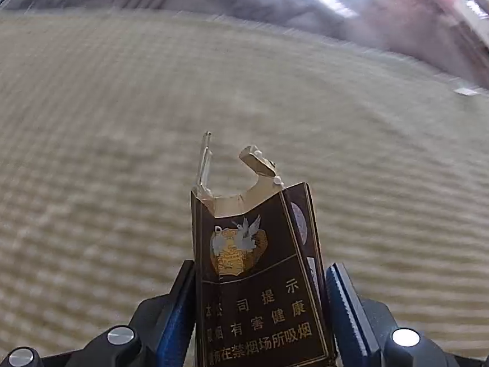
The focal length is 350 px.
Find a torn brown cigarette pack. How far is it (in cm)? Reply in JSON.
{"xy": [257, 291], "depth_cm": 10.7}
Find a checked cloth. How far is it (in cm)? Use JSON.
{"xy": [38, 174], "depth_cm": 19.7}
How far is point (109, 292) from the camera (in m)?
0.164
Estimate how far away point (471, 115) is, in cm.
30.8
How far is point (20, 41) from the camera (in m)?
0.286
